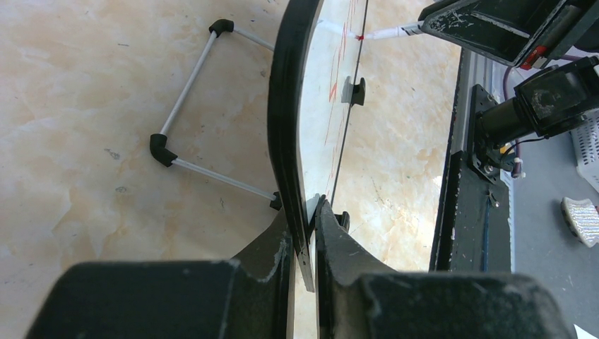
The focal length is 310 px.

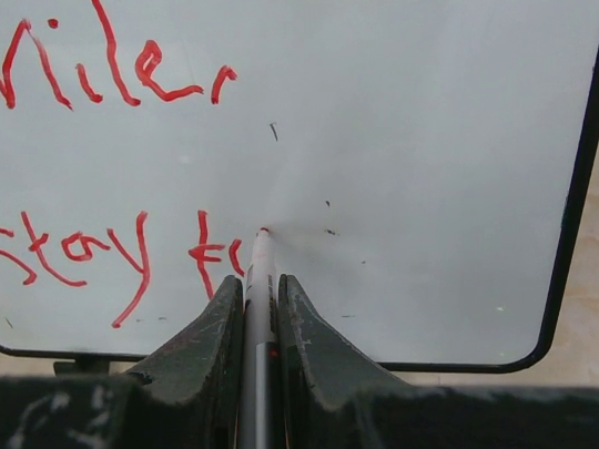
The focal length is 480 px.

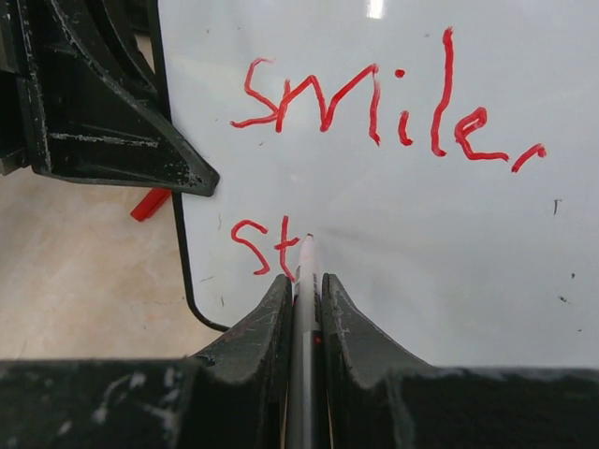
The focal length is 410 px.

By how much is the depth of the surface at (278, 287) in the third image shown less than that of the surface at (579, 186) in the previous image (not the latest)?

5.3 cm

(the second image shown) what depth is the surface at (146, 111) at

17.8 cm

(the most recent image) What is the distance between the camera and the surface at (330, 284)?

12.5 cm

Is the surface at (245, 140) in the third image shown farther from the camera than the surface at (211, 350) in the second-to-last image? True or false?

True

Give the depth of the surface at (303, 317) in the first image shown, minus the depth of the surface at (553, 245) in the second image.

4.8 cm

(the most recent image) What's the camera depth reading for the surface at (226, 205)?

22.8 cm

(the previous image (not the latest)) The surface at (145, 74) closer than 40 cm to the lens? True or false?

True

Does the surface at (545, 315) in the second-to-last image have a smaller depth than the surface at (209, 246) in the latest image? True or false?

True

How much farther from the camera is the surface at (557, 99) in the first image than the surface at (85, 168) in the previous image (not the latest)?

19.2 cm

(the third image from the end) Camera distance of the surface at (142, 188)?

20.8 cm

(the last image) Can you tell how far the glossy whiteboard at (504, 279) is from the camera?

18.9 cm

